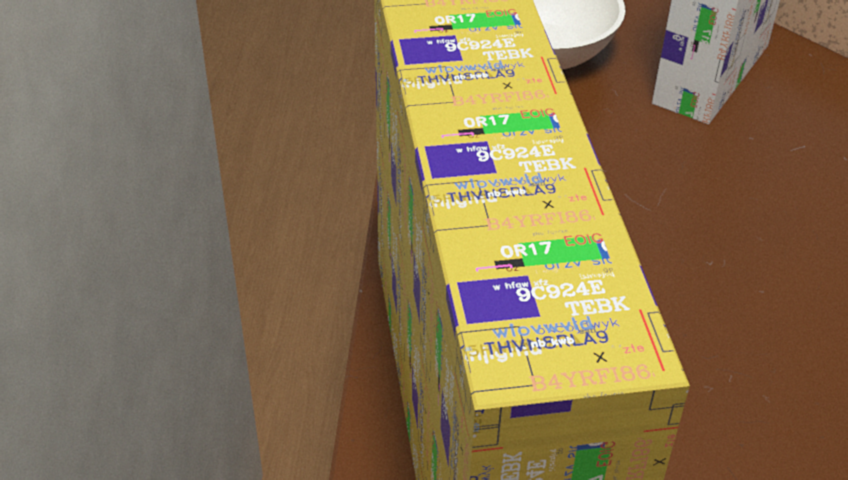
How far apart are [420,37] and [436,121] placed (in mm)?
48

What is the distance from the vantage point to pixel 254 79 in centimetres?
209.9

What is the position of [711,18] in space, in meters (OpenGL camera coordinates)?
(0.147, 0.114, -0.587)

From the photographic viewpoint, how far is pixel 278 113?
6.649 ft

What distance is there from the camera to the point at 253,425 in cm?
139.0

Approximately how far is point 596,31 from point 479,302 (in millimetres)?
397

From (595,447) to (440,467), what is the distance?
7.9 centimetres

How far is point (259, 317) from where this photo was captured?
1676 mm

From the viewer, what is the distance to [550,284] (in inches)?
12.41

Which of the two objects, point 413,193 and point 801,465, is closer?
point 413,193

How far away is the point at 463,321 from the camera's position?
1.000 feet

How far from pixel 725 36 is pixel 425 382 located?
0.294 metres

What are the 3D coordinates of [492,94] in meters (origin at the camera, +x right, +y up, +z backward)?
(0.023, 0.048, -0.378)

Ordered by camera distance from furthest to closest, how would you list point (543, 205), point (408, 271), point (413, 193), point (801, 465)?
point (801, 465), point (408, 271), point (413, 193), point (543, 205)

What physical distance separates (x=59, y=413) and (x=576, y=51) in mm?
386

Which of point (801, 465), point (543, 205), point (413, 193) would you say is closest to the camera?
point (543, 205)

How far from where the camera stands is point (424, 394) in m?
0.397

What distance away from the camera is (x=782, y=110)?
2.093 feet

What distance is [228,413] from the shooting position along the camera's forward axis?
4.052 feet

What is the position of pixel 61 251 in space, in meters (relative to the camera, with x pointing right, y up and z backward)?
(-0.222, -0.007, -0.700)

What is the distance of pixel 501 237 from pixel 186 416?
0.774 meters

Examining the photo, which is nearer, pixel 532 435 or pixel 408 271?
pixel 532 435
